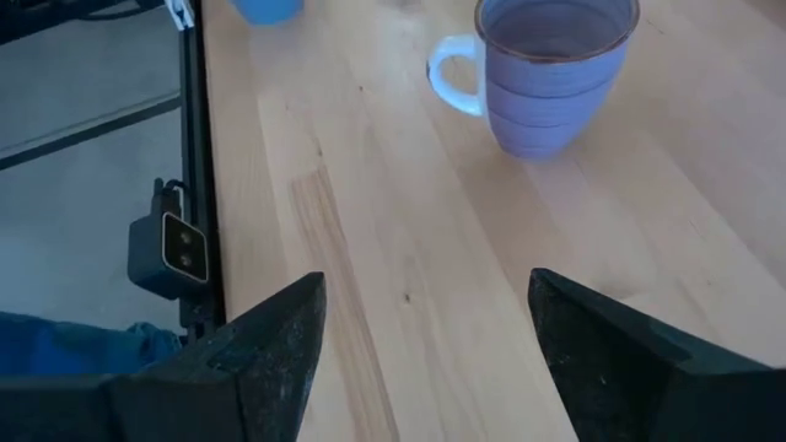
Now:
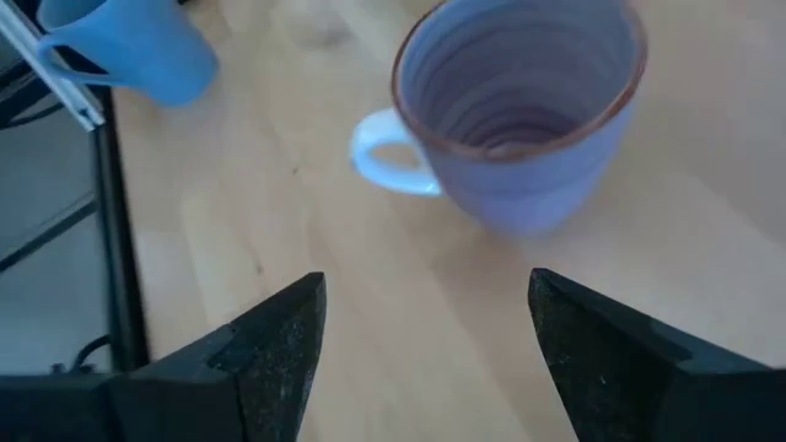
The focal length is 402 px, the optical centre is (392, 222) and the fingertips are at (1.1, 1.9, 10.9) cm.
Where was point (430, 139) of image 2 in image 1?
[491, 43]
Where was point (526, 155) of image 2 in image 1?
[554, 62]
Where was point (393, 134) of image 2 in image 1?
[463, 49]
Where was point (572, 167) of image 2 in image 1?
[586, 83]
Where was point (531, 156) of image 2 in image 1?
[558, 63]
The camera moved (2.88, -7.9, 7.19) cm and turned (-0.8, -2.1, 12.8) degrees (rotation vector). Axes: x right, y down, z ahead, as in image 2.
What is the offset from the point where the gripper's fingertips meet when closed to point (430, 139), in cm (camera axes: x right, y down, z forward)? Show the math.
Same point in image 1: (491, 43)
Lens distortion: small
Corrected for the turn = (491, 43) rotated by (0.8, 2.1, -12.8) degrees = (464, 15)
Shift in y = 15 - 139 = -124 px
Pixels from centre = 15 - 222 = -207 px
Depth = (focal length × move down - pixels from centre × move ahead) / shift = (402 × (-7.9) - (-207) × 7.19) / (-124) = (-3175.8 - (-1488.33)) / (-124) = -1687.47 / (-124) = 13.6 cm
Right of the camera = (x - centre x) × depth / focal length = (430 - 392) × 13.6 / 402 = 1.3 cm
Down from the camera = (y - centre y) × depth / focal length = (139 - 222) × 13.6 / 402 = -2.8 cm
From the fingertips = (right, down, depth) - fingertips = (1.3, -2.8, 13.6) - (1.1, 1.9, 10.9) = (0.2, -4.7, 2.7) cm
Is that point where the fingertips would close? no
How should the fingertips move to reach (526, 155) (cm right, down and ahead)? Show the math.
Same point in image 1: (554, 62)
Lens distortion: small
Corrected for the turn = (554, 62) rotated by (0.8, 2.1, -12.8) degrees = (531, 19)
Shift in y = 19 - 155 = -136 px
Pixels from centre = 19 - 222 = -203 px
Depth = (focal length × move down - pixels from centre × move ahead) / shift = (402 × (-7.9) - (-203) × 7.19) / (-136) = (-3175.8 - (-1459.57)) / (-136) = -1716.23 / (-136) = 12.6 cm
Right of the camera = (x - centre x) × depth / focal length = (526 - 392) × 12.6 / 402 = 4.2 cm
Down from the camera = (y - centre y) × depth / focal length = (155 - 222) × 12.6 / 402 = -2.1 cm
From the fingertips = (right, down, depth) - fingertips = (4.2, -2.1, 12.6) - (1.1, 1.9, 10.9) = (3.1, -4.0, 1.7) cm
Is that point where the fingertips would close? no
